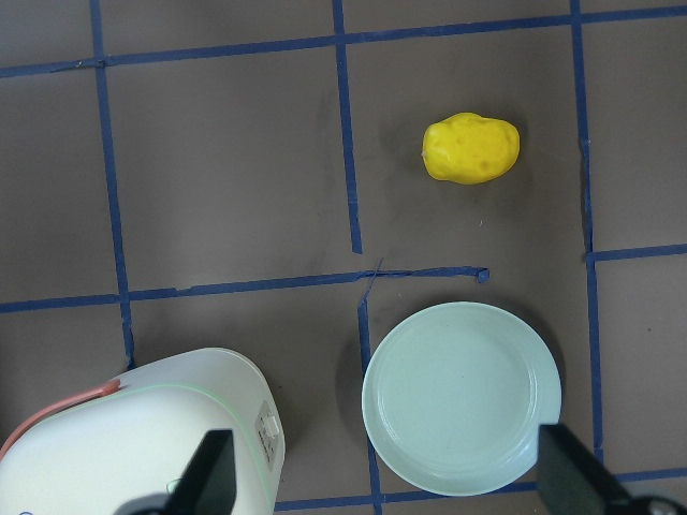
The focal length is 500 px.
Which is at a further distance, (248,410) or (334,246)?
(334,246)

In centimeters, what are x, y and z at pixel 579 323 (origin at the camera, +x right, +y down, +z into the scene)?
(23.9, 7.2, 51.7)

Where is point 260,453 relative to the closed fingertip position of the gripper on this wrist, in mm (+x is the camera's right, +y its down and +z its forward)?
(-80, 93, 221)

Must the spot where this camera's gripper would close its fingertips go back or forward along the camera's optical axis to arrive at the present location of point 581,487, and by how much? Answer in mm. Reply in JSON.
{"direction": "back", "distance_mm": 40}

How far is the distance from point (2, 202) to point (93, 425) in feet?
0.980

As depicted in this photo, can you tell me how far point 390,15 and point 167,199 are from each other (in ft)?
0.955

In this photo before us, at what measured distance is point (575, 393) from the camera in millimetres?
522

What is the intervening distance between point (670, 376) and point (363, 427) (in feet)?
1.076

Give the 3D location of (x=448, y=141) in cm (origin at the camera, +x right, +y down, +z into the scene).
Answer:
(8.9, -10.3, 45.1)

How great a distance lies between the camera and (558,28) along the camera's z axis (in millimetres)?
495

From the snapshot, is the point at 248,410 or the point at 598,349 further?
the point at 598,349

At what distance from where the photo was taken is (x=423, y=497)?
53.0cm

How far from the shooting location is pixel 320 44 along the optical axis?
497mm

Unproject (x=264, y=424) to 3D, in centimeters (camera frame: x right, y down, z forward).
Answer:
(-7.3, 14.5, 42.3)

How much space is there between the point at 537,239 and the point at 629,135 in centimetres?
14.0

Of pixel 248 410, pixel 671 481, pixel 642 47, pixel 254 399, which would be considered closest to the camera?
pixel 248 410

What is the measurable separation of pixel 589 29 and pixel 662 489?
0.490m

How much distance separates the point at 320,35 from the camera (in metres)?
0.497

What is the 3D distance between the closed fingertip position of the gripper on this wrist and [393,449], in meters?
0.380

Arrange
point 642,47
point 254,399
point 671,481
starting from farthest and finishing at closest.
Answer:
point 671,481 > point 642,47 > point 254,399

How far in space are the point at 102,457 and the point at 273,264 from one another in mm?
235

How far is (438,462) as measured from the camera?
518mm

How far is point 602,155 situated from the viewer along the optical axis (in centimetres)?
50.4

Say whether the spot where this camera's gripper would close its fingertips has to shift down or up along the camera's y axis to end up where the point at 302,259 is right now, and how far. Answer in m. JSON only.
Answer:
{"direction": "up", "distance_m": 0.055}

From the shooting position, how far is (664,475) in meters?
0.528

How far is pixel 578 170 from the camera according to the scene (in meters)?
0.505

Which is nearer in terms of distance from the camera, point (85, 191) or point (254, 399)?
point (254, 399)
